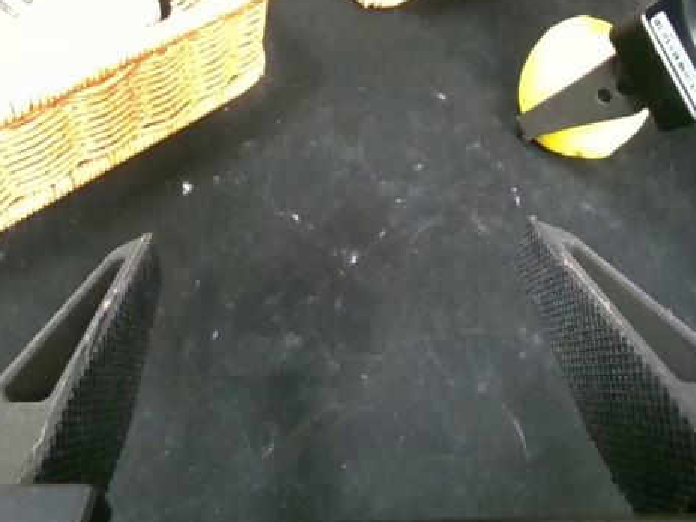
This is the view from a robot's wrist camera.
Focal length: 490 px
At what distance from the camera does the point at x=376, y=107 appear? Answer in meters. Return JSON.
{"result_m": 0.288}
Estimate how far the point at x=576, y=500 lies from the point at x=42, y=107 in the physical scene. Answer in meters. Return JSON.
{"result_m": 0.279}
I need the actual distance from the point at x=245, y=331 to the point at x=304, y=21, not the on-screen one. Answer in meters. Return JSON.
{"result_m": 0.200}
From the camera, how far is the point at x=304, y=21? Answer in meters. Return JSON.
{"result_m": 0.300}
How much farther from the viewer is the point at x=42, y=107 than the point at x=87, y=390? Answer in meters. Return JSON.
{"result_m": 0.097}
